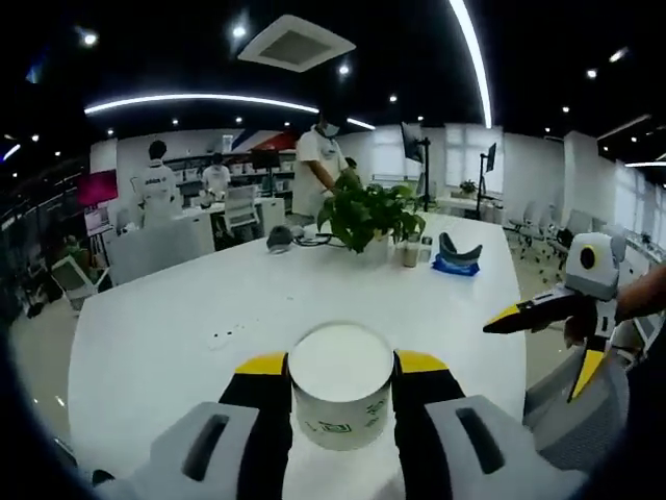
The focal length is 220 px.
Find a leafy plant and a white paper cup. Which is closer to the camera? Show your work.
Leafy plant: pixel (361, 214), depth ≈ 68.9 cm
White paper cup: pixel (340, 365), depth ≈ 8.8 cm
Comparison: 8.8 < 68.9
Closer: white paper cup
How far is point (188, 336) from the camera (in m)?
0.399
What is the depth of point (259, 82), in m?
2.844
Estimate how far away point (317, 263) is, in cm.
82.3
